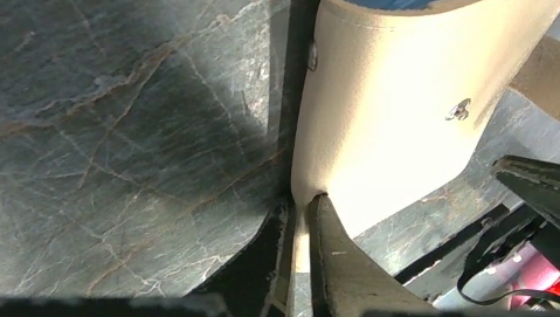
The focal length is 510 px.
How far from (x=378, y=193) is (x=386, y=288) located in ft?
0.26

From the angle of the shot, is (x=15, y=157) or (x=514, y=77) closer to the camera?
(x=15, y=157)

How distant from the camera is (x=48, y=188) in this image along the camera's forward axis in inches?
3.67

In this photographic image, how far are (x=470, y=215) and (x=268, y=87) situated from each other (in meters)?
0.25

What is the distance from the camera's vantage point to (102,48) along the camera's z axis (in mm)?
78

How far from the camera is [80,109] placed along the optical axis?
0.277 ft

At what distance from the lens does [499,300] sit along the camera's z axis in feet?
1.73

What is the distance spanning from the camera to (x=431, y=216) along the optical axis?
26.1 centimetres

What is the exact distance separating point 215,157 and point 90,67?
4.1 cm

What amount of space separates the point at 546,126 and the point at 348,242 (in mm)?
219

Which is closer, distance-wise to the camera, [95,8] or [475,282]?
[95,8]

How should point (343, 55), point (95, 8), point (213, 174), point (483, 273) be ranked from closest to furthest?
point (95, 8), point (343, 55), point (213, 174), point (483, 273)

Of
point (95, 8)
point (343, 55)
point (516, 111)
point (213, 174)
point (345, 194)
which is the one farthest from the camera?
point (516, 111)

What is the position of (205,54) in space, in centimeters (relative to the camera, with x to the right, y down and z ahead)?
(-1.3, -1.9, 9.1)

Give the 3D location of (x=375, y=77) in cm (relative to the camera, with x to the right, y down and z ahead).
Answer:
(1.9, -1.6, 10.1)

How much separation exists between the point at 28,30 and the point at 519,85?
0.450 feet

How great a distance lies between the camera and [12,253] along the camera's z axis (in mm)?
100

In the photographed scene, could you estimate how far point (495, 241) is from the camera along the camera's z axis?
0.39 m

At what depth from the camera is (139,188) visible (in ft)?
0.35

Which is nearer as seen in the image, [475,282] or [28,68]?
[28,68]

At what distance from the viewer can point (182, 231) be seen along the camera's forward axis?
0.13 m

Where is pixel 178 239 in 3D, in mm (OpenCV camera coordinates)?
(-26, 20, 131)

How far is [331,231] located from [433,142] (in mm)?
56
